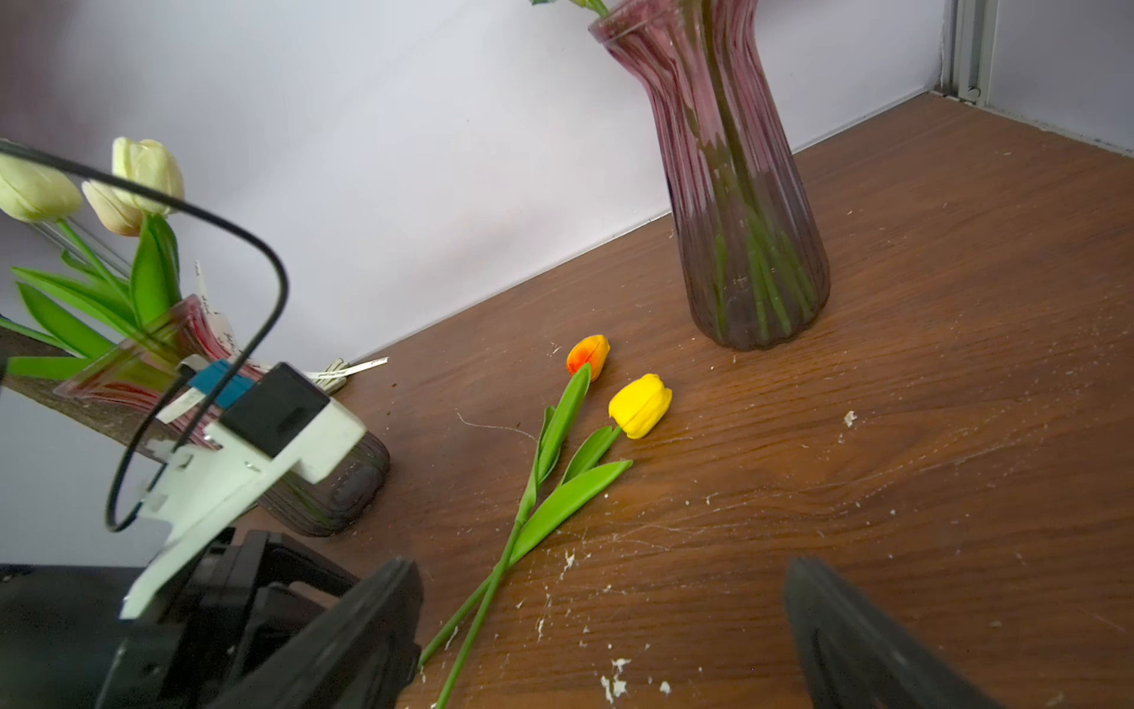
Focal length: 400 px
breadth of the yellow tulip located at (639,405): 4.2 centimetres
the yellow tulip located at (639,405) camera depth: 28.0 centimetres
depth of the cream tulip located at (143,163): 27.0 centimetres
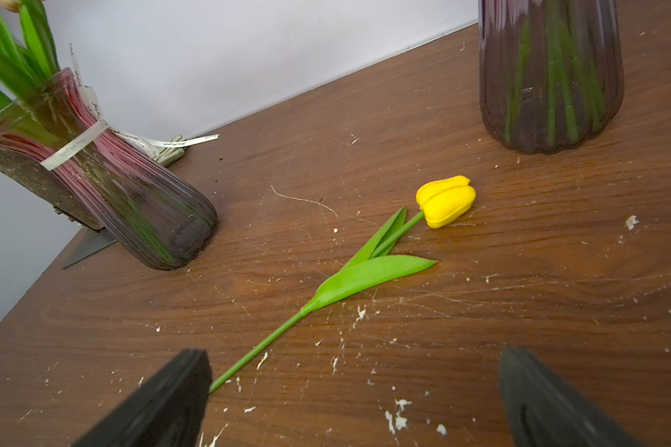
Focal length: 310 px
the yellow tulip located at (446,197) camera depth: 24.9 centimetres
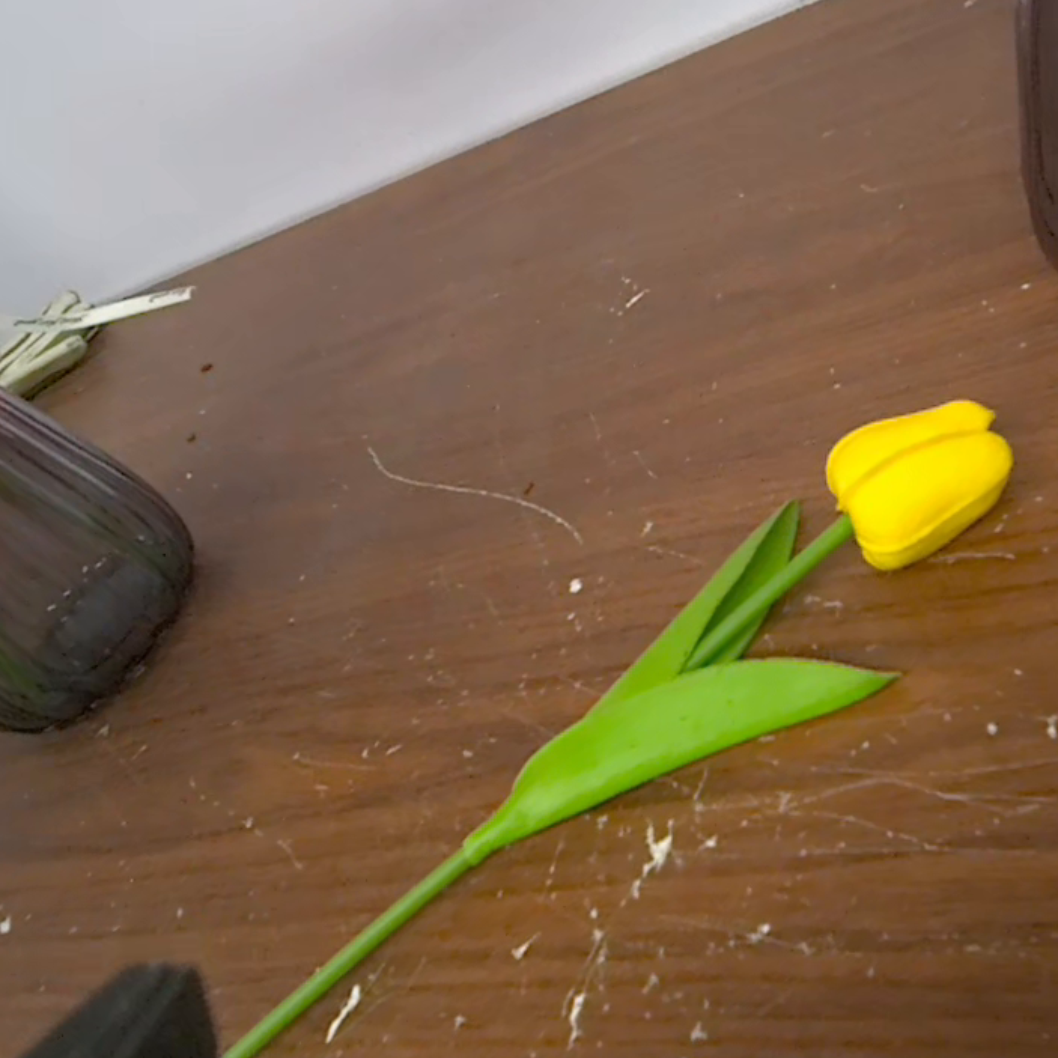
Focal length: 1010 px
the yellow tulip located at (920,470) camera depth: 25.3 centimetres
